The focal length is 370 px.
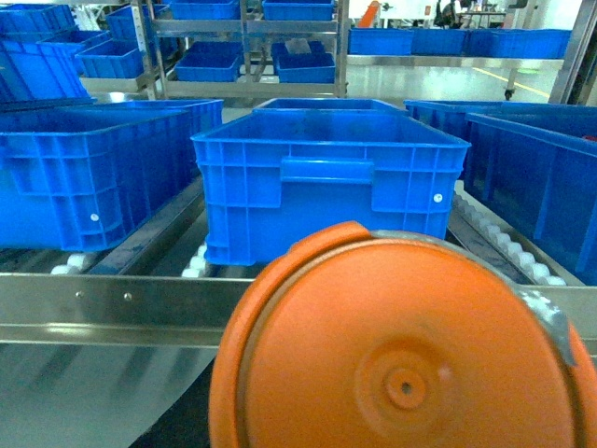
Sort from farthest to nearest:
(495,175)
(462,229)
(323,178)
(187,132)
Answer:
(187,132), (495,175), (462,229), (323,178)

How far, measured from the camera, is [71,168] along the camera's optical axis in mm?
474

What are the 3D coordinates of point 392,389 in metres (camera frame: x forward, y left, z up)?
(0.105, -0.025, -0.044)

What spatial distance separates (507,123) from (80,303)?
2.294 ft

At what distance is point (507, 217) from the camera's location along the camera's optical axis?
0.673m

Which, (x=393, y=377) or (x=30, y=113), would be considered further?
(x=30, y=113)

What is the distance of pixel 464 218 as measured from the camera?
0.637 m

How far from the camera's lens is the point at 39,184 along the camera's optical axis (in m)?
0.483

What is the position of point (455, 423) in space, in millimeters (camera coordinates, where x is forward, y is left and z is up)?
(104, -42, -53)

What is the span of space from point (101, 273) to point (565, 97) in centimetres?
124.8

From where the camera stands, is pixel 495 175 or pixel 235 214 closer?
pixel 235 214

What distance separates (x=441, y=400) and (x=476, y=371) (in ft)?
0.045

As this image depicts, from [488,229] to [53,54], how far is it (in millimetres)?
1293

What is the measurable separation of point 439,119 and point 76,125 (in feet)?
2.825

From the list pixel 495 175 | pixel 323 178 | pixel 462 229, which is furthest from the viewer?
pixel 495 175

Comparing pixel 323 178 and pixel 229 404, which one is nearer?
pixel 229 404

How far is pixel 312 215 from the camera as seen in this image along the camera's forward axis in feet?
1.501

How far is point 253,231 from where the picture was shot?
1.541 feet

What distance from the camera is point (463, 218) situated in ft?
2.069

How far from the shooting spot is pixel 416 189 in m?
0.438

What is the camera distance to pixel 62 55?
114.6cm

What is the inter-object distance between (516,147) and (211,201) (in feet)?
1.673

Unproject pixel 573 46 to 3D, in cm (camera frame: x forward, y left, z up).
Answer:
(103.9, -74.8, 52.0)
